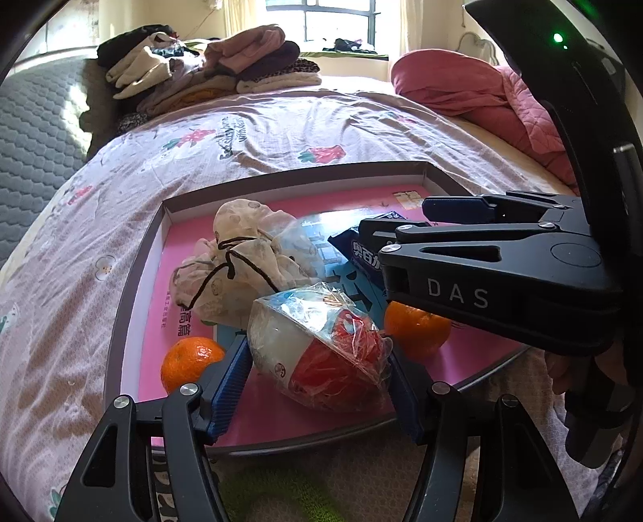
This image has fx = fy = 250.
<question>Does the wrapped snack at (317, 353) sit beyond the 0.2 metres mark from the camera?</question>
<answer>No.</answer>
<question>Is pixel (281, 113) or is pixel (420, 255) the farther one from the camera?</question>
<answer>Pixel (281, 113).</answer>
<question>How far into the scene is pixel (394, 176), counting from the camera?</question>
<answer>0.255 metres.</answer>
